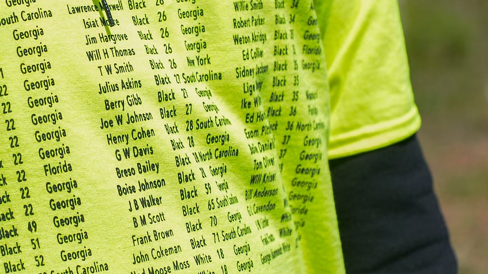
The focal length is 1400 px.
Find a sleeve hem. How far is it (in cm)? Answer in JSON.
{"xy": [375, 135], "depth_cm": 97.7}
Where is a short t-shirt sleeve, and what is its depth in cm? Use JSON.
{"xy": [366, 30], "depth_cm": 96.6}
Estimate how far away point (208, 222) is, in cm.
85.4
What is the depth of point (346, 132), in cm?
97.7
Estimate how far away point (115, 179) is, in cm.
83.3
